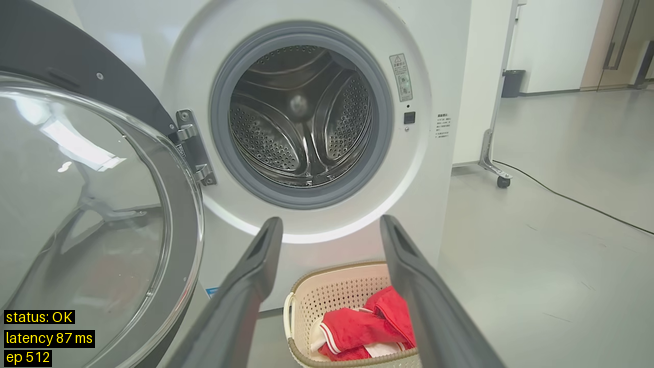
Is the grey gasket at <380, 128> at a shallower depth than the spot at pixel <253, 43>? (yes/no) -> no
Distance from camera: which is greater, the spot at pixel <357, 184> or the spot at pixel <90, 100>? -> the spot at pixel <357, 184>
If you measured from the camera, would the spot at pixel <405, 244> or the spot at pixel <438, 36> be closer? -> the spot at pixel <405, 244>
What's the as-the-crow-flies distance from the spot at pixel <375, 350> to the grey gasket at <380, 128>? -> 0.384 m
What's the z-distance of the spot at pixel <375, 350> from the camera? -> 0.427 m
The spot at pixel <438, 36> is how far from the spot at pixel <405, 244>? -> 0.409 m
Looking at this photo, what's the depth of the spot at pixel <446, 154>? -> 0.471 m
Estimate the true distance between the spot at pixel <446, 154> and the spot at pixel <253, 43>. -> 0.379 m
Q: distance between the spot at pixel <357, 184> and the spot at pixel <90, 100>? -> 0.390 m
